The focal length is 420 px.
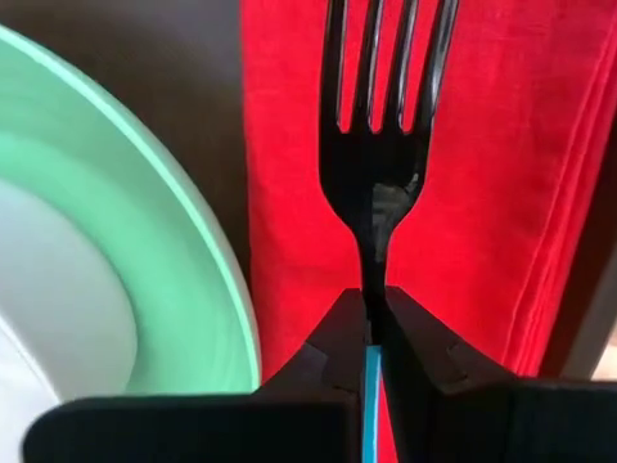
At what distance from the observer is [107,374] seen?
173 millimetres

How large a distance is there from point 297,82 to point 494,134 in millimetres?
66

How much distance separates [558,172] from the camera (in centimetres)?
12.3

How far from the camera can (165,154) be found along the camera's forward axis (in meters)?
0.14

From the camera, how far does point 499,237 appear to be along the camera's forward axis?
14.0 centimetres

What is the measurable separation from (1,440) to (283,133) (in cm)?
22.0

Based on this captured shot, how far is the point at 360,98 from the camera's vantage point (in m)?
0.09

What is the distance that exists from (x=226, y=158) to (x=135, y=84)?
1.83 inches

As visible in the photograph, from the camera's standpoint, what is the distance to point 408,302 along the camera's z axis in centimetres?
9.2

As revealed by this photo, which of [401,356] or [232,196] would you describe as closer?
[401,356]

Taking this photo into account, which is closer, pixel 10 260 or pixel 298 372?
pixel 298 372

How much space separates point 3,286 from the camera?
0.14m

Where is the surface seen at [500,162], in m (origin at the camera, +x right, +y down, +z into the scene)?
(0.061, -0.022, 0.130)

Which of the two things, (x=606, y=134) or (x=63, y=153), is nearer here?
(x=606, y=134)

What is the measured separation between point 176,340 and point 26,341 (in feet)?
0.26

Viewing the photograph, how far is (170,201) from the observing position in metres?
0.17

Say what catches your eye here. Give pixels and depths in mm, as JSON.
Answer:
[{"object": "blue-handled metal fork", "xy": [375, 142], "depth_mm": 93}]

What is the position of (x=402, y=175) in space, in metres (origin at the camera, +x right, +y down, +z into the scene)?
(0.022, -0.013, 0.094)
